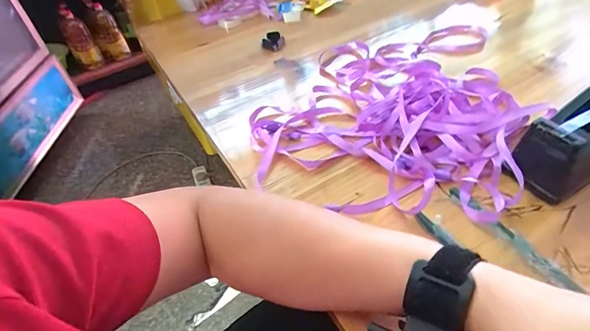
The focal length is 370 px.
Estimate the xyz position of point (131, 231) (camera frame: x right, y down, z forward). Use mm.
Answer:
(-111, 45, 251)

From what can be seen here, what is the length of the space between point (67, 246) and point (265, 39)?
49.2cm

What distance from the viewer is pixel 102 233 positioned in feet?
0.780

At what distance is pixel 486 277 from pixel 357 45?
1.499 ft

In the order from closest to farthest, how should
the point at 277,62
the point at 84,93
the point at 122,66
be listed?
1. the point at 277,62
2. the point at 122,66
3. the point at 84,93

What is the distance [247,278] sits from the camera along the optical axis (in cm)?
28.7

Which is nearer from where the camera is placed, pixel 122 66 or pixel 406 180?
pixel 406 180

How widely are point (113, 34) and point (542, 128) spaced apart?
7.972ft

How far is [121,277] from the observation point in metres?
0.242

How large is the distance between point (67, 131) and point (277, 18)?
5.992 ft

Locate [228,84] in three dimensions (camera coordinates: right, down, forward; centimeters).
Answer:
(-10.3, -12.5, 57.1)

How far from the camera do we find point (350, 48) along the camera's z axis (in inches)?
22.89

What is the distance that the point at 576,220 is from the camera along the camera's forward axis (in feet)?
1.081

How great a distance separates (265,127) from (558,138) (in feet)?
0.984

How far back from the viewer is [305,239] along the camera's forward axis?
0.871ft

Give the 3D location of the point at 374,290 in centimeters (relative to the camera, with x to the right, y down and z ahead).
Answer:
(5.4, 8.5, 25.1)

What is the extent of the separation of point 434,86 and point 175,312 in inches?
38.93

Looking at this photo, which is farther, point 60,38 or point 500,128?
point 60,38

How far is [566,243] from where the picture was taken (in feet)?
1.035

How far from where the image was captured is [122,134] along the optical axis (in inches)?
72.37

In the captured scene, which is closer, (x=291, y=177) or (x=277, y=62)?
(x=291, y=177)

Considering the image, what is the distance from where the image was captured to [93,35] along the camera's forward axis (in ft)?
7.290

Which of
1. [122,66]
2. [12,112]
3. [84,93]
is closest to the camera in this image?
[12,112]
